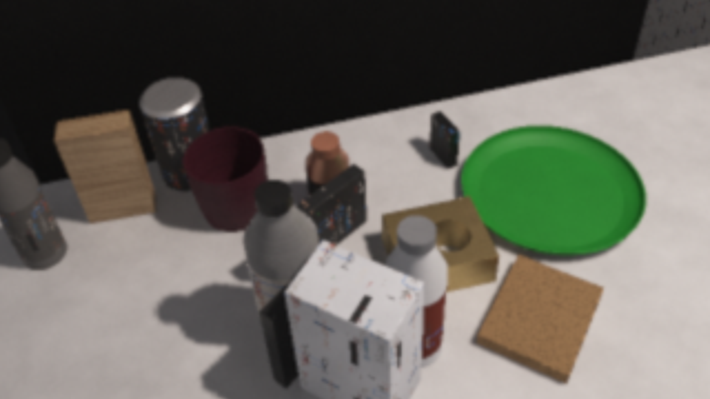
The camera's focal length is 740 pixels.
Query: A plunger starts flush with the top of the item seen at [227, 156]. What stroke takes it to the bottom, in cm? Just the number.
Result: 8
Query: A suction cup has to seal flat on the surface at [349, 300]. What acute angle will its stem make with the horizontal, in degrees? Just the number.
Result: 90
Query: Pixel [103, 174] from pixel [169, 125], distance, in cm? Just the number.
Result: 9
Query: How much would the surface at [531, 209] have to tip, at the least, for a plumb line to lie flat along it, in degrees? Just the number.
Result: 90
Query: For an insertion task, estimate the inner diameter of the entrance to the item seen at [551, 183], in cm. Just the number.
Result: 18
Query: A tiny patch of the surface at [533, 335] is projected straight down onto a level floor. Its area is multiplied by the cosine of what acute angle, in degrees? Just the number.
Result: 0
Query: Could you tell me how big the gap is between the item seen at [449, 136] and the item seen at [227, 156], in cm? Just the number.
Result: 20
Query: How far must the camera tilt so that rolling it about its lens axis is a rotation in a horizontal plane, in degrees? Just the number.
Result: 42
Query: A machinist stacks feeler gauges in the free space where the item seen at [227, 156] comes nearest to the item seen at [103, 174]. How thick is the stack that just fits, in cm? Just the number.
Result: 5
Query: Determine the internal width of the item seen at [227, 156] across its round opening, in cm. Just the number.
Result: 8
